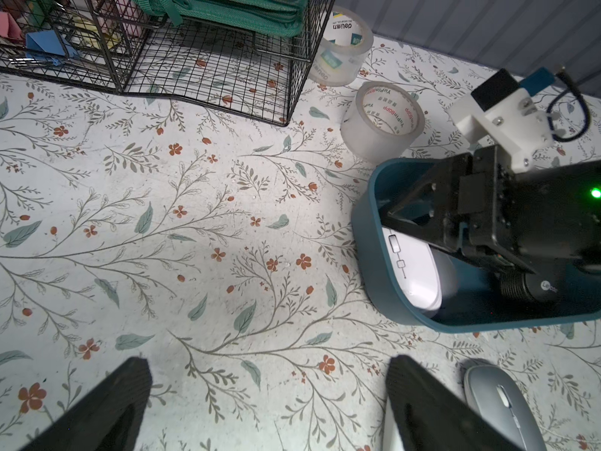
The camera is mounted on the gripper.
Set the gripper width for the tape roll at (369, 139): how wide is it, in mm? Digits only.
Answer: 89
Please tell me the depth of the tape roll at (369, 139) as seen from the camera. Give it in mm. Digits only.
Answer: 319
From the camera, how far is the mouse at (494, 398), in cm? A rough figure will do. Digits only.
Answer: 23
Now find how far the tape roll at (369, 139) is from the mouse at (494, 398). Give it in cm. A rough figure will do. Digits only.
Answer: 28
